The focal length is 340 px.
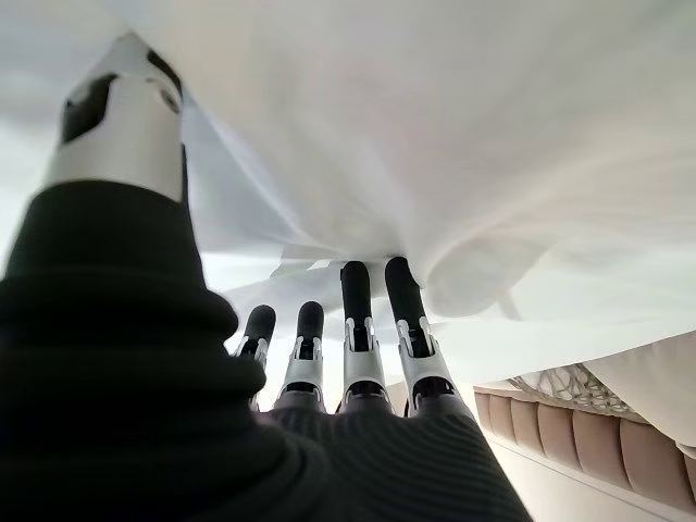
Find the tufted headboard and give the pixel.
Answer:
[566,435]

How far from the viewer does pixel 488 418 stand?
4.968 ft
